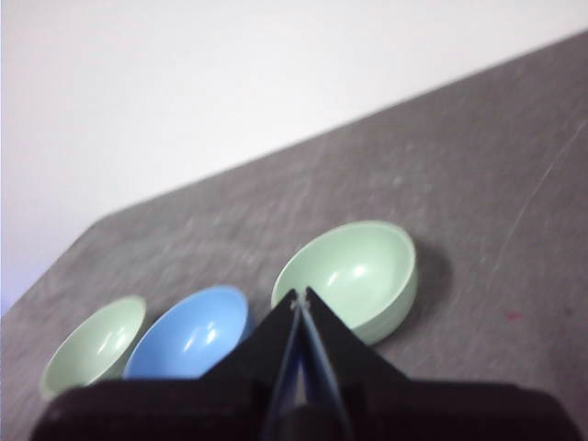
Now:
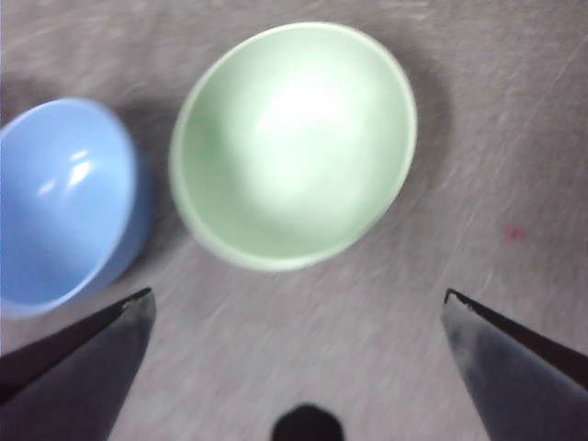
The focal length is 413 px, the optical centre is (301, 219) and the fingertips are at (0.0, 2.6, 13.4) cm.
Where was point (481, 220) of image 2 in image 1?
[487, 314]
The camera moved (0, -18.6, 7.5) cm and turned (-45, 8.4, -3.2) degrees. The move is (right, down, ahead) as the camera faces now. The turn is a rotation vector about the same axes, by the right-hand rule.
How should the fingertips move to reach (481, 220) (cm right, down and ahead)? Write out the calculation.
Match in image 1: (487, 314)
Lens distortion: small
Without the rotation = (487, 314) rotated by (45, -8.4, 3.2) degrees = (439, -25)
Shift in y = -25 - 220 = -245 px
Pixels from centre = -25 - 219 = -244 px
Depth = (focal length · move down - pixels from centre · move ahead) / shift = (413 · (-18.6) - (-244) · 7.5) / (-245) = (-7681.8 - (-1830)) / (-245) = -5851.8 / (-245) = 23.9 cm
Right of the camera = (x - centre x) · depth / focal length = (481 - 301) · 23.9 / 413 = 10.4 cm
Down from the camera = (y - centre y) · depth / focal length = (220 - 219) · 23.9 / 413 = 0.1 cm
Offset = (right, down, depth) - fingertips = (10.4, 0.1, 23.9) - (0.0, 2.6, 13.4) = (10.4, -2.5, 10.5) cm
Would closing now pinch that exact spot? no
